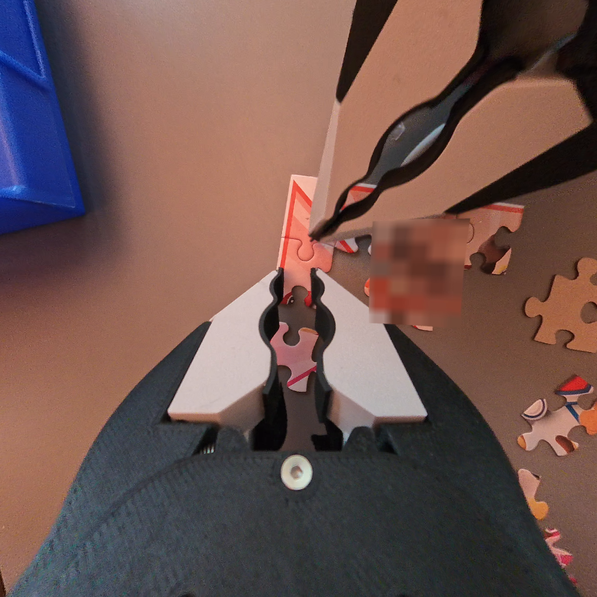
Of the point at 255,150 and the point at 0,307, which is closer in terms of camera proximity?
the point at 255,150

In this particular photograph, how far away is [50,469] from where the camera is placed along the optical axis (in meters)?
0.183

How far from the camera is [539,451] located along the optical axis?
0.150 metres

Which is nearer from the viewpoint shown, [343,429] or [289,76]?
[343,429]

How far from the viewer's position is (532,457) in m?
0.151

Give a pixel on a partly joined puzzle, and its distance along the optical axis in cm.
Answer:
(297, 255), 15.4 cm

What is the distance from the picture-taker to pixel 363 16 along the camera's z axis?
7.0 cm

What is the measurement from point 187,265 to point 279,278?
0.238ft

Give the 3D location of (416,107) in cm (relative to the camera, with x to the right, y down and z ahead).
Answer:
(3.8, -6.1, 8.0)

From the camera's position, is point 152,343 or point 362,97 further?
point 152,343

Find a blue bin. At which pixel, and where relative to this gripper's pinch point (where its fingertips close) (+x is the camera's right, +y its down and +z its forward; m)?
(29, 129), offset (-0.128, -0.065, -0.032)

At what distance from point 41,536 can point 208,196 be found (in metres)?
0.281

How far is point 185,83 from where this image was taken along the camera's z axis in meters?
0.152

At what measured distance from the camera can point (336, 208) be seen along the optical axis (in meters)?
0.115

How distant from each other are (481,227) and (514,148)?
0.252 ft

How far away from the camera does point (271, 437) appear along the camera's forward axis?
0.542 feet

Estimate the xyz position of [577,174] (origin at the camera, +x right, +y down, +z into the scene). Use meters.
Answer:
(0.084, -0.037, 0.076)

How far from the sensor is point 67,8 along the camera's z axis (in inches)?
6.04

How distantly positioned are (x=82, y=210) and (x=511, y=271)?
0.862 feet
